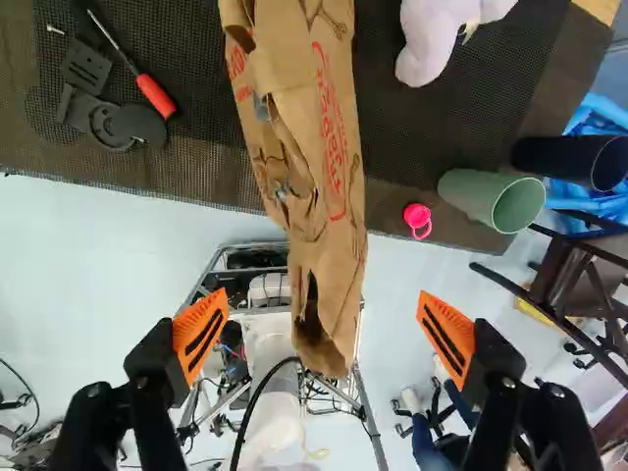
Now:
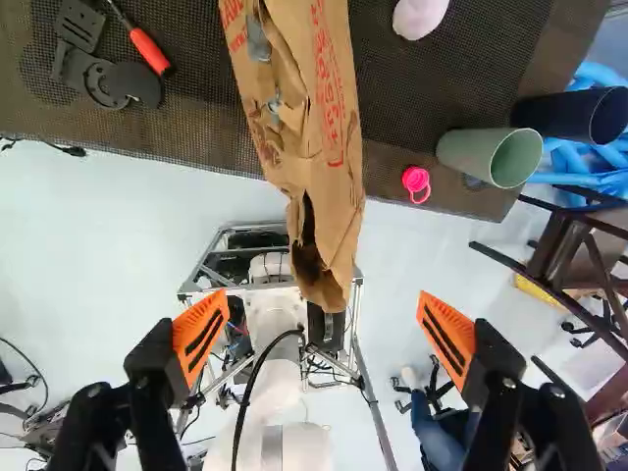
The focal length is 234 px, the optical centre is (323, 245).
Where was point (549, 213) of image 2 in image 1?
[549, 238]
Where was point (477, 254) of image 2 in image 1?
[477, 276]
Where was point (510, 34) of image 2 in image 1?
[510, 78]
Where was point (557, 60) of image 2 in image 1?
[557, 101]
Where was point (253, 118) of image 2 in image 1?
[257, 162]
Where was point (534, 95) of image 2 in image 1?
[534, 135]
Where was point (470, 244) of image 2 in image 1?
[470, 265]
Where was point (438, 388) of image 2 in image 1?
[440, 411]
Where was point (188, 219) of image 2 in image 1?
[189, 239]
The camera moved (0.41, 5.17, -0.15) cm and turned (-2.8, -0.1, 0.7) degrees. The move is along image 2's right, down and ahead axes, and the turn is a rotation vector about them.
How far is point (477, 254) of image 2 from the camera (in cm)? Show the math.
Match in image 1: (477, 276)
Lens distortion: small
Corrected for the turn = (477, 276) rotated by (2.8, 0.1, -0.7) degrees = (477, 263)
Shift in y = 263 − 254 = 9 px, too small to triangulate
Depth ≈ 151.8 cm
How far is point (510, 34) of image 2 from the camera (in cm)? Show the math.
Match in image 1: (510, 78)
Lens distortion: too large to triangulate
Depth ≈ 42.4 cm
